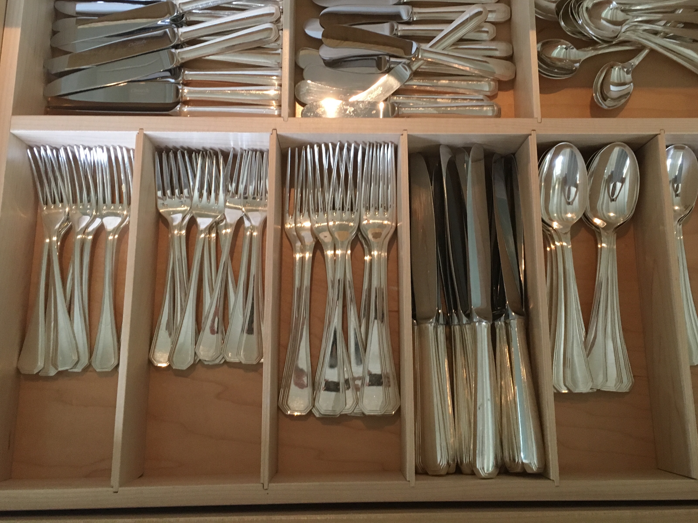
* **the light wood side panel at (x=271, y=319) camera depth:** 55.6 cm
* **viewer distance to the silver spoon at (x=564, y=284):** 61.4 cm
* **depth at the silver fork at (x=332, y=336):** 59.9 cm
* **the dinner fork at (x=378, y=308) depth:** 60.7 cm
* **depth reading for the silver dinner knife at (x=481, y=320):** 58.4 cm
